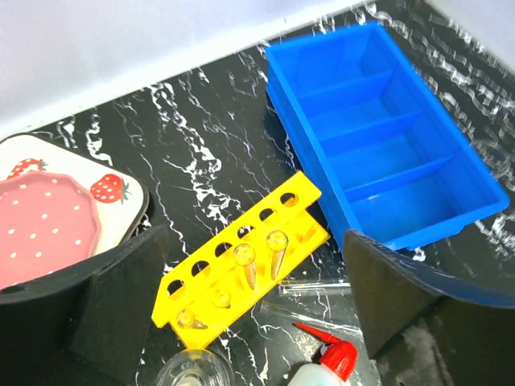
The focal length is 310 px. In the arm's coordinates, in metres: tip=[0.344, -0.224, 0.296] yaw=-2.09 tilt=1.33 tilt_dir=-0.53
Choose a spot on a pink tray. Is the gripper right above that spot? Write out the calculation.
Pink tray: at (48, 229)
Where the gripper would land: (252, 310)
Error right in the image ≈ -0.281 m
Error up in the image ≈ 0.100 m
Image right, in the arm's axes = (cos(yaw), sin(yaw)) = (cos(-2.09), sin(-2.09)) = (-0.496, -0.868)
Image up, in the arm's axes = (-sin(yaw), cos(yaw)) = (0.868, -0.496)
Move = error right * image right + error up * image up = -0.281 * (-0.496, -0.868) + 0.100 * (0.868, -0.496) = (0.226, 0.194) m
New position = tip + move = (0.344, -0.224) + (0.226, 0.194) = (0.570, -0.030) m
Length of the move = sqrt(0.226^2 + 0.194^2) = 0.298 m
Lined up (within 0.02 m)? 0.298 >= 0.02, so no
